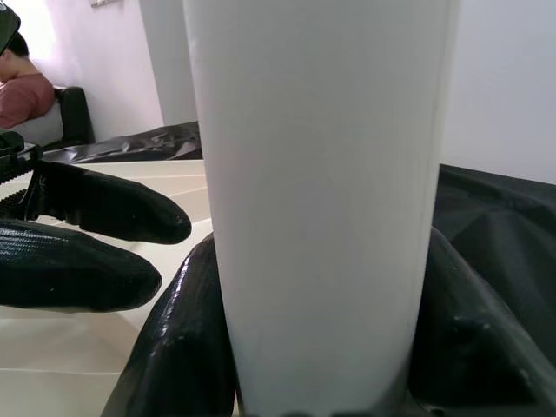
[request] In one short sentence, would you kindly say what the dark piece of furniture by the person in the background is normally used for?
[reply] It is normally used for sitting on.
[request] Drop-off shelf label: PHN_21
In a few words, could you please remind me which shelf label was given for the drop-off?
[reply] Shelf label PHN_21
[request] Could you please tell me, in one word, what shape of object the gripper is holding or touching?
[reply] Cylinder
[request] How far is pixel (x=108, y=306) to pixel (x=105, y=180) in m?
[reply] 0.095 m
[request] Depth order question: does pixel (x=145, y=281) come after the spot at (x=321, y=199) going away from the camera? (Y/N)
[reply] Y
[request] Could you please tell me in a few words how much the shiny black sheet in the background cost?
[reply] Can't tell from the photo.
